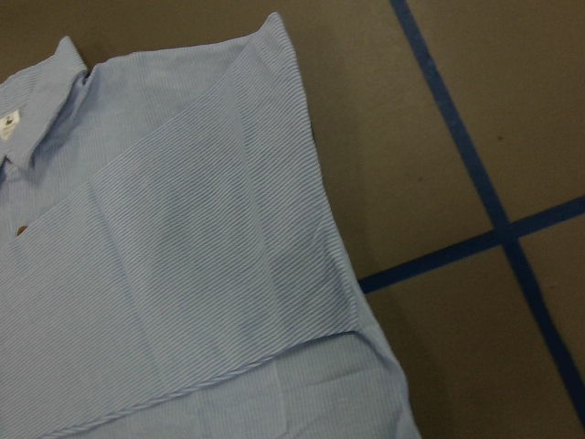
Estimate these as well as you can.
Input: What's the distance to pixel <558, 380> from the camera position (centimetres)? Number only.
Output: 23.7
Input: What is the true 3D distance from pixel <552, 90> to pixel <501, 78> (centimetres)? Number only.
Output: 3.1
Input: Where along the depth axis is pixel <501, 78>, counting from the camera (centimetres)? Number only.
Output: 27.7
